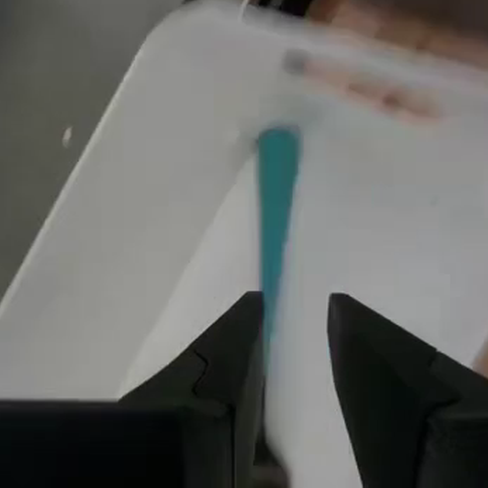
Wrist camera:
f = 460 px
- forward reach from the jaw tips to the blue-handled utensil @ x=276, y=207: 4.1 inches
